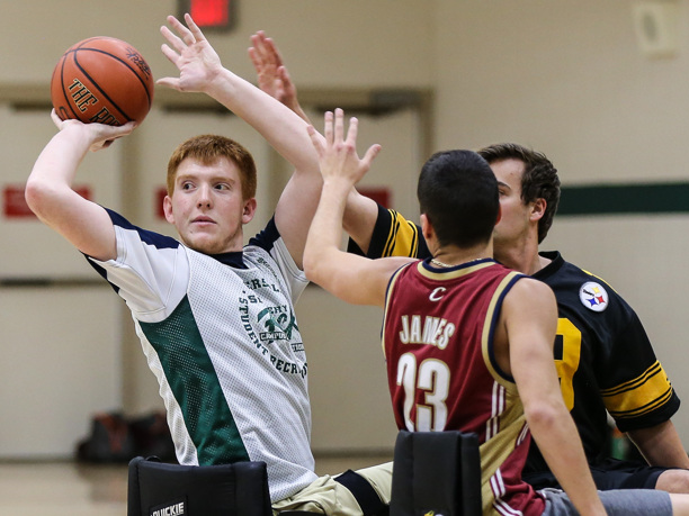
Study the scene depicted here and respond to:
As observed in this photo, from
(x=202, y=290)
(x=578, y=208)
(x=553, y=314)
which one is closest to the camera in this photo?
(x=553, y=314)

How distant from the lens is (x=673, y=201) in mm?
17148

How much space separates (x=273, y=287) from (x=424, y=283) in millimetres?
1437

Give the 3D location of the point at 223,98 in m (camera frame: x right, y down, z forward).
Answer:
(-0.36, -0.47, 6.41)

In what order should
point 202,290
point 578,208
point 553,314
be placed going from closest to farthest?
point 553,314 → point 202,290 → point 578,208

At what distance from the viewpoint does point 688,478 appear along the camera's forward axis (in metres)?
6.06

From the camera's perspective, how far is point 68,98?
6.51 m

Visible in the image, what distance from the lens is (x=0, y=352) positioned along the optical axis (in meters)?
19.7

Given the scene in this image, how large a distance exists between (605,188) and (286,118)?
38.6 ft

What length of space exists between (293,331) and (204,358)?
519 millimetres

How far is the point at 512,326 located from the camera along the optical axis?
4.69 metres

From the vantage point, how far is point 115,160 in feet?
65.1

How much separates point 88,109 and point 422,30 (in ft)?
46.3

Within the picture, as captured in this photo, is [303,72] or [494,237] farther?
[303,72]

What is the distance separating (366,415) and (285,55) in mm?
3414

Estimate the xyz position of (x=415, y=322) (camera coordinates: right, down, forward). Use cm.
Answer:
(17, 15, 502)

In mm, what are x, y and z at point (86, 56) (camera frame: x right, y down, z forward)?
(-805, -628, 6753)

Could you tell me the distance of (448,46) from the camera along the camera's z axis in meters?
20.0

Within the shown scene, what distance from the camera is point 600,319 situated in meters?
6.49

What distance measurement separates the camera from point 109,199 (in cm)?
1980

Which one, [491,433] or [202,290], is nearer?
[491,433]

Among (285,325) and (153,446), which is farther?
(153,446)

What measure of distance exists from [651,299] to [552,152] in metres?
1.82
